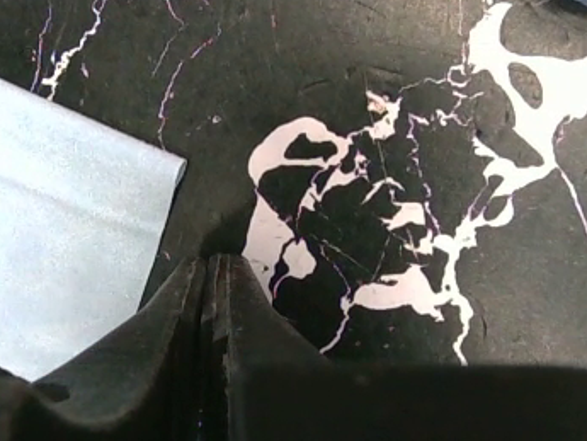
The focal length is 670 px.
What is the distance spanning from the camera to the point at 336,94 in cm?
14.2

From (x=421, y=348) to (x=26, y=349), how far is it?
0.097 meters

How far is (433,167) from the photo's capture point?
0.464 ft

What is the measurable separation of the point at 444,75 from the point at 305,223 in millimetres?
43

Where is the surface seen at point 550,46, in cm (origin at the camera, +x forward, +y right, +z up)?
(13.3, 5.0, 3.4)

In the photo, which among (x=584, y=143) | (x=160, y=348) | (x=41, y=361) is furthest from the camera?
(x=41, y=361)

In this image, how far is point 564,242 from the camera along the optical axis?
14.0 cm

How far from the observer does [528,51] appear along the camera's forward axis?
0.440ft

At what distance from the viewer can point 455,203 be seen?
0.466 feet

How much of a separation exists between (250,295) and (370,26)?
0.062 meters

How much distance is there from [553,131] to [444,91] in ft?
0.075

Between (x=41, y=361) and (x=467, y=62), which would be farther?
(x=41, y=361)

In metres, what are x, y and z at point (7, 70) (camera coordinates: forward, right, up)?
(0.153, -0.068, 0.036)

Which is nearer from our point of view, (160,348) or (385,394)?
(385,394)

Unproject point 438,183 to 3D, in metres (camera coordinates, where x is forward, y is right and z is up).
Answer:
(0.142, 0.030, 0.008)

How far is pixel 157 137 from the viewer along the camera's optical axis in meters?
0.151

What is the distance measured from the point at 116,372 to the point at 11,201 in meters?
0.094

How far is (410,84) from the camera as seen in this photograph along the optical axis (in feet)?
0.456

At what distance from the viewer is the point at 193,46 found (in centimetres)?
14.5

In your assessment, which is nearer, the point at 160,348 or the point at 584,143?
the point at 160,348

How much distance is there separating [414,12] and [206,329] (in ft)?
0.247

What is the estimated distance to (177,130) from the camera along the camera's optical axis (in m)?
0.149

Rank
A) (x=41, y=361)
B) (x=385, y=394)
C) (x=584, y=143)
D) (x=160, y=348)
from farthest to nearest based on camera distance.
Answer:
(x=41, y=361)
(x=584, y=143)
(x=160, y=348)
(x=385, y=394)
